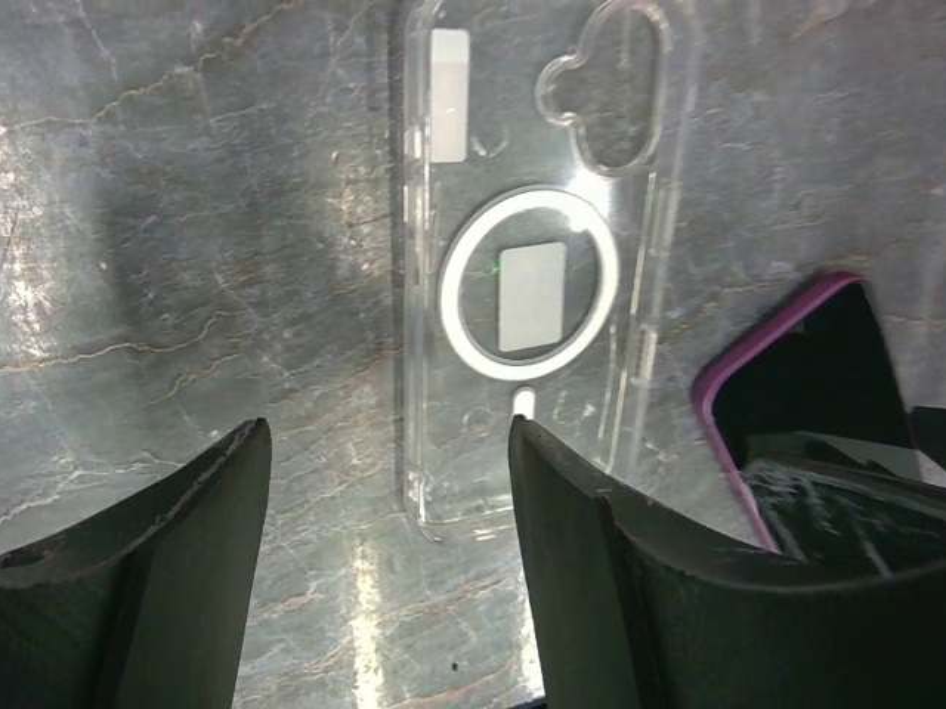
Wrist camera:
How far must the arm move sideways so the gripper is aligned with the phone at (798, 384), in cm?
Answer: 14.2 to the right
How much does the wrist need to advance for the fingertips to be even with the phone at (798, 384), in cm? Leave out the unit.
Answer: 5.1
